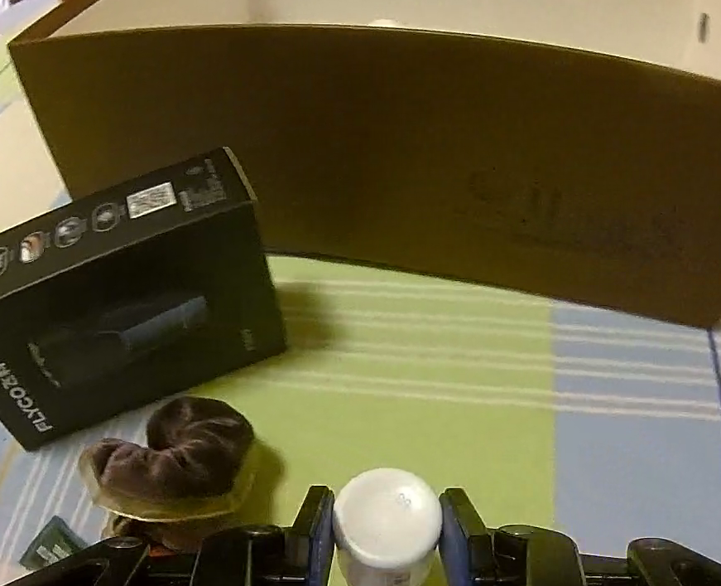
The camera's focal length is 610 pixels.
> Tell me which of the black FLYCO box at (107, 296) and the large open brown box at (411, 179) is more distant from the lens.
The large open brown box.
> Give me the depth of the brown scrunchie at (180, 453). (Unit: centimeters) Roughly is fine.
18 cm.
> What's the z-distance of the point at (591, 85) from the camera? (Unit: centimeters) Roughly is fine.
18 cm.
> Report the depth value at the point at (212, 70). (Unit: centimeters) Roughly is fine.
22 cm.
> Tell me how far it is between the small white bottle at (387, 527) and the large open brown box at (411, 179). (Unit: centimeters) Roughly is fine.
15 cm.
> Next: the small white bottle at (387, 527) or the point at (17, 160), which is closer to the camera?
The small white bottle at (387, 527).
